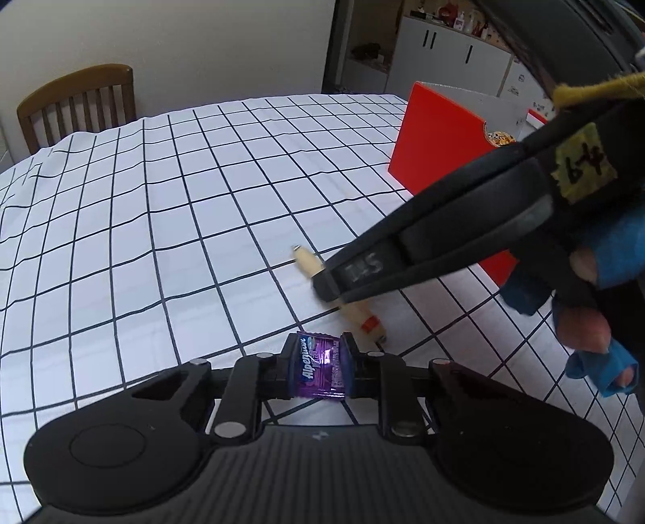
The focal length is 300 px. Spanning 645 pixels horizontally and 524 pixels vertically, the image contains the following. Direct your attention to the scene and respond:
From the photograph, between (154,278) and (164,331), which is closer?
(164,331)

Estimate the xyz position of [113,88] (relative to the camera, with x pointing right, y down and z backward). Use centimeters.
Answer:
(-62.1, -54.6, -63.0)

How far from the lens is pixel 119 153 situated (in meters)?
0.283

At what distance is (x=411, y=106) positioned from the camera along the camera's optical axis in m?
0.250

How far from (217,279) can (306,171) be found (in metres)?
0.153

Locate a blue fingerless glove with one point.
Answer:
(602,367)

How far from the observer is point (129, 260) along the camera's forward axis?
193 millimetres

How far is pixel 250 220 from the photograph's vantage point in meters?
0.236

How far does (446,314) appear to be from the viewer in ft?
0.662

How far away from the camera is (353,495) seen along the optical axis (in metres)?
0.041

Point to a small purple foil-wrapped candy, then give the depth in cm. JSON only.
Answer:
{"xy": [320, 363], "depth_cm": 12.4}

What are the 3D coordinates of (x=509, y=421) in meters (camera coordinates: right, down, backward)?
(0.045, 0.036, -0.055)

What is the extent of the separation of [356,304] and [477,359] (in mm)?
96

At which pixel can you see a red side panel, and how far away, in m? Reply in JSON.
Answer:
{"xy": [436, 150], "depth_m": 0.245}

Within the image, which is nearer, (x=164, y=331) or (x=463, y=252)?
(x=463, y=252)

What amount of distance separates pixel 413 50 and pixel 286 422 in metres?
2.531

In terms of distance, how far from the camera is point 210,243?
215 millimetres

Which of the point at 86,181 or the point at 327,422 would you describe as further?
the point at 86,181

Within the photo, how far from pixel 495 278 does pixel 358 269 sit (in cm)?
19.4

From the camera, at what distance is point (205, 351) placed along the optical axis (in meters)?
0.162
